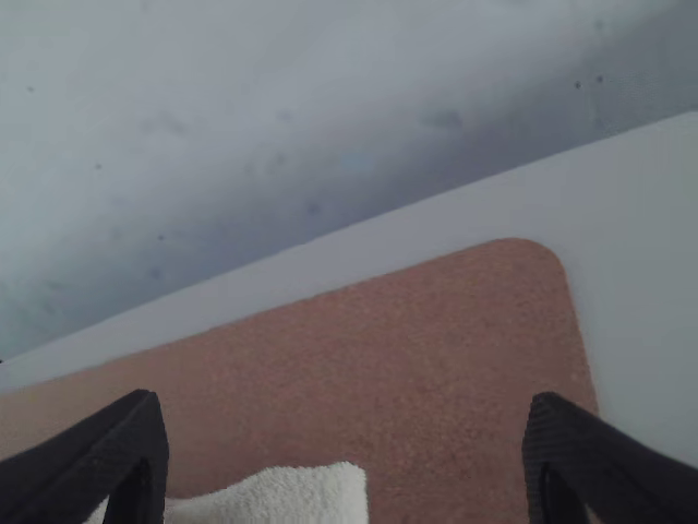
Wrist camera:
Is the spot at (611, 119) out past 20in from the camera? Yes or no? yes
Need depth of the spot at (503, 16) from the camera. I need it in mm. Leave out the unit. 717
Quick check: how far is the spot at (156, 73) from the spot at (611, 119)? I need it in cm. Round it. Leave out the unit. 70
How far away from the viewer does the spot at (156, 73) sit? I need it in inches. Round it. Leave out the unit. 29
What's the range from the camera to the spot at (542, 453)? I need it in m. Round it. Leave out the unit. 0.09
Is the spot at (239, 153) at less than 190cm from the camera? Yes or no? yes
